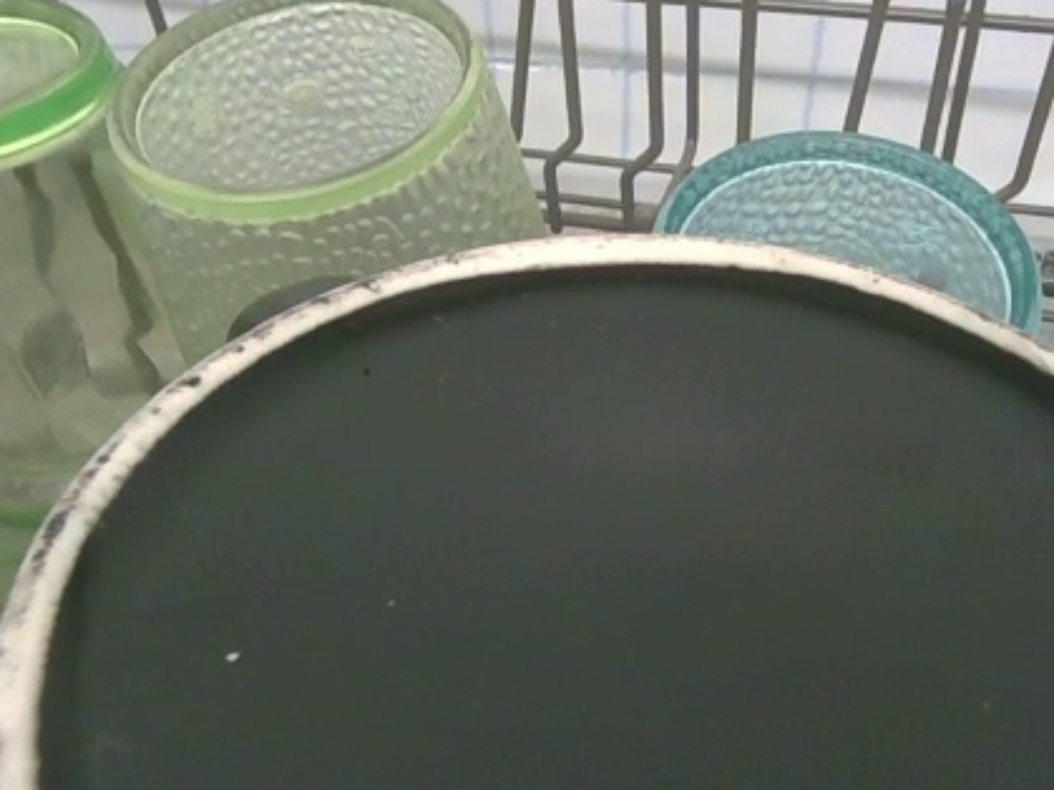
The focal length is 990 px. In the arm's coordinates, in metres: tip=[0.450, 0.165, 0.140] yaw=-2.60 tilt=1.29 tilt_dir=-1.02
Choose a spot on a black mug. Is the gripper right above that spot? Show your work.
Black mug: pixel (667, 635)
Where the gripper would land: (647, 745)
Error right in the picture ~ 0.002 m
Error up in the picture ~ 0.000 m
Picture right, in the arm's axes = (cos(yaw), sin(yaw)) = (cos(-2.60), sin(-2.60)) = (-0.857, -0.516)
Picture up, in the arm's axes = (-sin(yaw), cos(yaw)) = (0.516, -0.857)
Move = error right * picture right + error up * picture up = 0.002 * (-0.857, -0.516) + 0.000 * (0.516, -0.857) = (-0.002, -0.001) m
Target = tip + move = (0.450, 0.165) + (-0.002, -0.001) = (0.448, 0.164) m
Distance to move = sqrt((-0.002)**2 + (-0.001)**2) = 0.002 m
Lined up (within 0.02 m)? 0.002 < 0.02, so yes
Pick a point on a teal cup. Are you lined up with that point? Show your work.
Teal cup: pixel (859, 222)
Where the gripper would land: (647, 745)
Error right in the picture ~ 0.033 m
Error up in the picture ~ 0.077 m
Picture right, in the arm's axes = (cos(yaw), sin(yaw)) = (cos(-2.60), sin(-2.60)) = (-0.857, -0.516)
Picture up, in the arm's axes = (-sin(yaw), cos(yaw)) = (0.516, -0.857)
Move = error right * picture right + error up * picture up = 0.033 * (-0.857, -0.516) + 0.077 * (0.516, -0.857) = (0.011, -0.083) m
Target = tip + move = (0.450, 0.165) + (0.011, -0.083) = (0.461, 0.082) m
Distance to move = sqrt(0.011**2 + (-0.083)**2) = 0.084 m
Lined up (within 0.02 m)? 0.084 >= 0.02, so no
